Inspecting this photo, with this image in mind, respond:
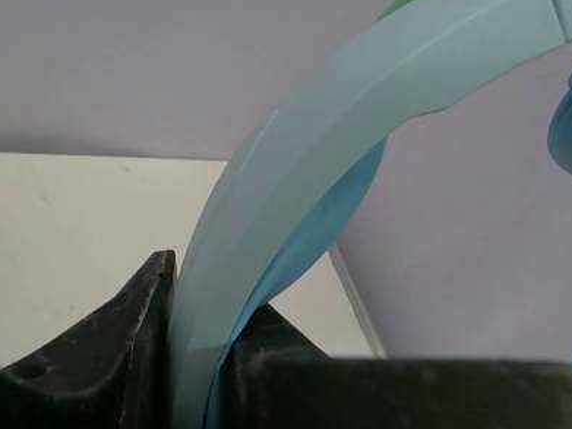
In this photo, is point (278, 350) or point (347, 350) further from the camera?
point (347, 350)

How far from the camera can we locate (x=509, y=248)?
813 mm

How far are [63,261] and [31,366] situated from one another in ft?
2.075

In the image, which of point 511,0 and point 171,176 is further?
point 171,176

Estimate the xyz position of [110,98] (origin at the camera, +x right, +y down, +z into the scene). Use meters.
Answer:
(-0.217, -0.143, 0.688)

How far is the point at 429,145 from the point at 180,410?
2.779ft

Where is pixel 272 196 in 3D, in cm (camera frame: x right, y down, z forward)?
(-0.2, -0.3, 8.4)

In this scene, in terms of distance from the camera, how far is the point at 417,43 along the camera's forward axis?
0.269ft

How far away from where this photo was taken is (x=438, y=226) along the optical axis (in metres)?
0.886

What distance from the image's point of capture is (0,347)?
0.570 meters

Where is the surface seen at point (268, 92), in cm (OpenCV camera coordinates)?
(-2.6, -17.1, 81.0)

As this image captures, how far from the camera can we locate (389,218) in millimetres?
946

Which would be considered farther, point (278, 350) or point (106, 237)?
point (106, 237)

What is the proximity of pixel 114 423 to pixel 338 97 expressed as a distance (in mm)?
53

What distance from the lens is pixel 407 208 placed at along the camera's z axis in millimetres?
923

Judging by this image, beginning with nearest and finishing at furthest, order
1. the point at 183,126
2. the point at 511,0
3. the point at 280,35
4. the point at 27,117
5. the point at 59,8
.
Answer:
1. the point at 511,0
2. the point at 59,8
3. the point at 27,117
4. the point at 280,35
5. the point at 183,126

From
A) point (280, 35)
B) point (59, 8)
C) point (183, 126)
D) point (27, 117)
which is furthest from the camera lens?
point (183, 126)

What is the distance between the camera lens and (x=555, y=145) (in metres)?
0.123

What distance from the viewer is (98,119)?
0.713 m

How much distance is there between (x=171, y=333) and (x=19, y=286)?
0.590 m

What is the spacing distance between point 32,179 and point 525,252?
648mm

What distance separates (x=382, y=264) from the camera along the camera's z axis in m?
0.958

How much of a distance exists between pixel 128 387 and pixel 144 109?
69.5cm
